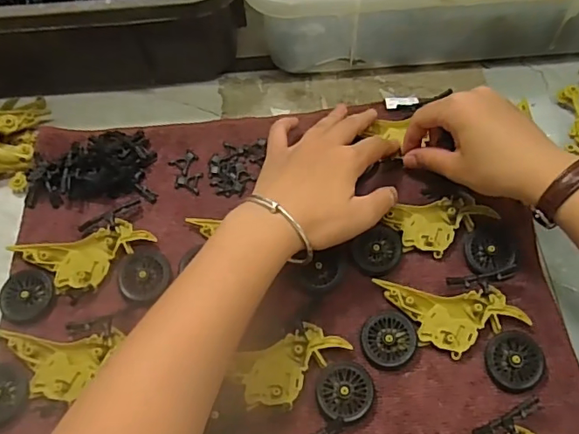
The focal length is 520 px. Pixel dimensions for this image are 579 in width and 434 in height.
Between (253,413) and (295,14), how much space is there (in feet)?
0.935

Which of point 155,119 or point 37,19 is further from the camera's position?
point 155,119

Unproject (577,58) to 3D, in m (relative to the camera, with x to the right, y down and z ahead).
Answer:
(0.270, -0.148, 0.471)

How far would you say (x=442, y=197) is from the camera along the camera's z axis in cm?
39.5

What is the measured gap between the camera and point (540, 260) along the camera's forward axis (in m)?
0.386

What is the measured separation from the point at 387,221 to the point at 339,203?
0.229 ft

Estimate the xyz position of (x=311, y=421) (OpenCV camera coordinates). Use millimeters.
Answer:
(14, 131, 336)

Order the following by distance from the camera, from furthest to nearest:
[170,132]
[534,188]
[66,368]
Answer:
[170,132] → [66,368] → [534,188]

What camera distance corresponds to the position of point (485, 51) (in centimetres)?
45.6

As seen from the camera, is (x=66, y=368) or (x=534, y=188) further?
(x=66, y=368)

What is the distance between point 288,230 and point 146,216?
144 millimetres

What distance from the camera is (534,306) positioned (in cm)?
36.2

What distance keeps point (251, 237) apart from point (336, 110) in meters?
0.169

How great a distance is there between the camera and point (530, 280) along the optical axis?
1.230 ft

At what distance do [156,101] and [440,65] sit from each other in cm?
26.3

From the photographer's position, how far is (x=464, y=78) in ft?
1.539

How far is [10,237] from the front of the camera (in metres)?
0.412

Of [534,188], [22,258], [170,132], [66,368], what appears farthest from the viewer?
[170,132]

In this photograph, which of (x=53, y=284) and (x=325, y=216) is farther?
(x=53, y=284)

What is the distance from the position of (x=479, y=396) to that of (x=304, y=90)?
0.951 ft

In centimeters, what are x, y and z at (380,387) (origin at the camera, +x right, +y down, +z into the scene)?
(6.0, 11.3, 34.5)

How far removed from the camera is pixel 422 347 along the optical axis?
1.159 ft

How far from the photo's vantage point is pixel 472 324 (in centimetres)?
35.3
